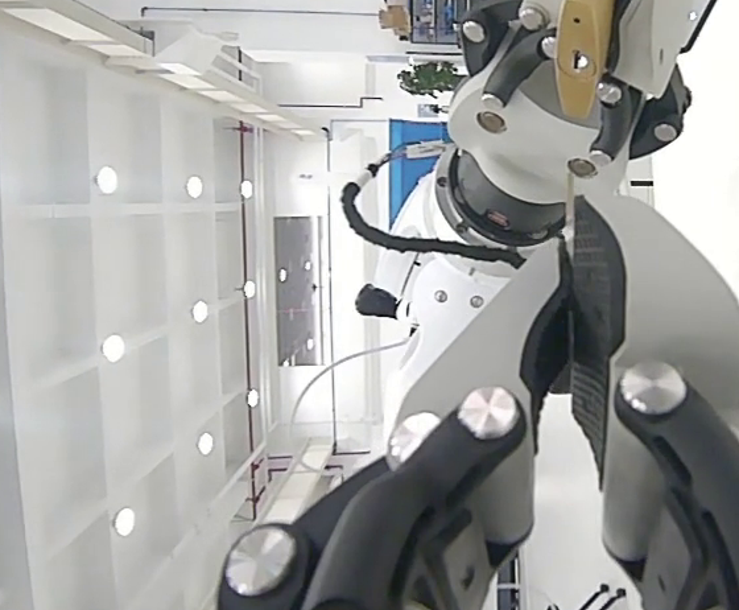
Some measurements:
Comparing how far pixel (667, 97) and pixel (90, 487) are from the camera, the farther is pixel (90, 487).
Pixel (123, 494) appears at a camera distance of 4.95 m.
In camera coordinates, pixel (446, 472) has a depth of 0.08 m.
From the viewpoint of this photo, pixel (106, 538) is 4.81 m away.
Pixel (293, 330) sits 6.38 m from the camera.
